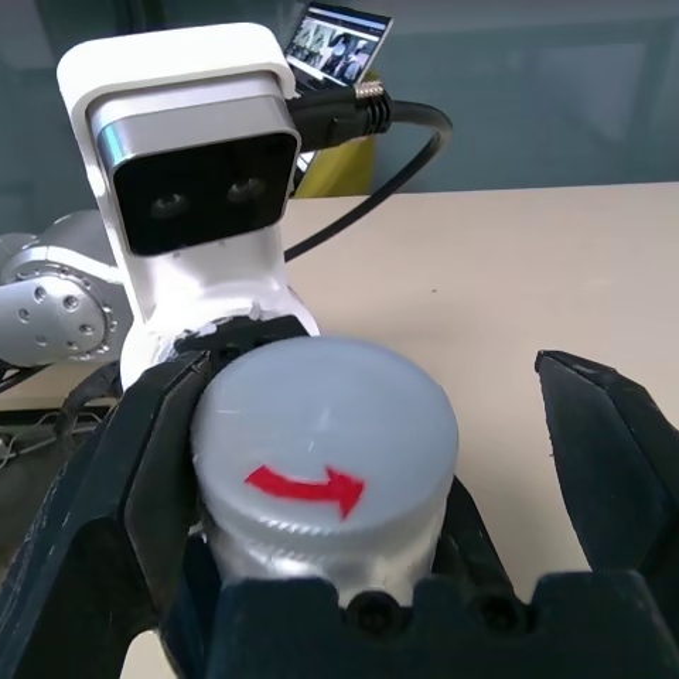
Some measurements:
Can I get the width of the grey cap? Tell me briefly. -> 4.8 cm, roughly.
